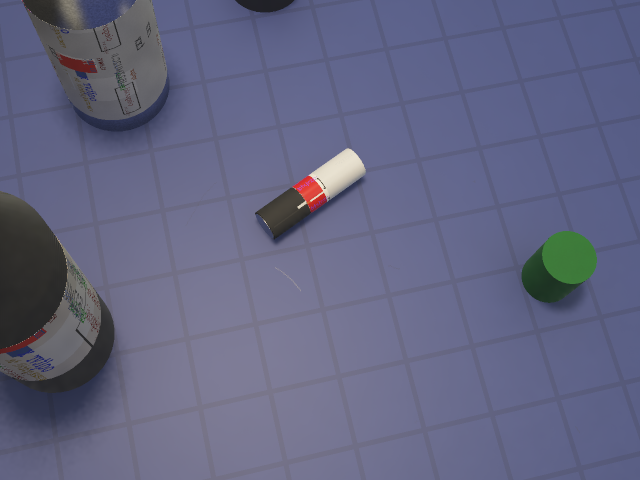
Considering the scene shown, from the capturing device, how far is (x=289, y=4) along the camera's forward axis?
21.17 inches

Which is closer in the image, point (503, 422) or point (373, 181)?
point (503, 422)

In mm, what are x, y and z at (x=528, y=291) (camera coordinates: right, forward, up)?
(116, 486, -29)

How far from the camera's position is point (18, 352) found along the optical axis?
36.0 cm

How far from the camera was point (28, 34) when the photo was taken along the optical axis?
20.55 inches

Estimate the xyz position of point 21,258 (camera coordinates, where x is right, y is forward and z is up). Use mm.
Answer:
(-109, 318, -7)

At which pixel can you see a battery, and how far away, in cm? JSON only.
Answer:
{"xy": [310, 193], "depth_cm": 48.0}

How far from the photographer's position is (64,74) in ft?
1.483

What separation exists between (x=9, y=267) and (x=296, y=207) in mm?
194

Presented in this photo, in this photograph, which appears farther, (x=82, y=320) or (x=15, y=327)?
(x=82, y=320)

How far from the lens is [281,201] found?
1.570ft

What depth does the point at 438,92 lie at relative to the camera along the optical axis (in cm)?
52.5

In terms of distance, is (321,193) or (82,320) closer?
(82,320)

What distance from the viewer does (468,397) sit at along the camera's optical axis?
1.535 feet

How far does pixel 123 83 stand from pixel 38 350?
6.13 inches

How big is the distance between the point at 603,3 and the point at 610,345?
0.219 metres

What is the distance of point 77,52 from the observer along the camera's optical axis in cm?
42.2

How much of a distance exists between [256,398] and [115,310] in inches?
3.55
